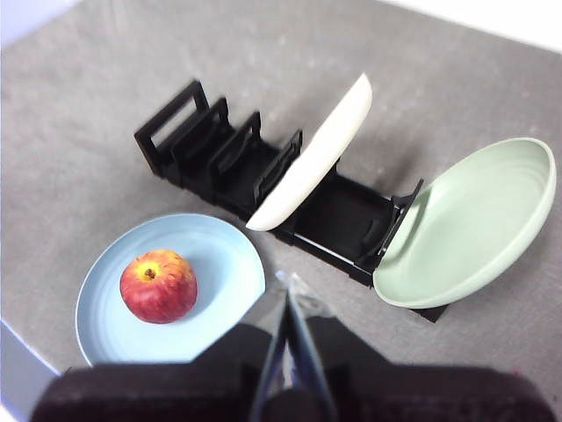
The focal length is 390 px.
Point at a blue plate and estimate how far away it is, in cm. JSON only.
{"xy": [225, 261], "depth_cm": 46.3}
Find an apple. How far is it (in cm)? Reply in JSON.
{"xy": [159, 281], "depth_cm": 38.0}
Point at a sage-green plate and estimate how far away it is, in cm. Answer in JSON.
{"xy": [467, 228], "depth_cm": 38.9}
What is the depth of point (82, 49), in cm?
70.3
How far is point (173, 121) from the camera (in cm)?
58.5
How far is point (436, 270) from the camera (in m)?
0.38
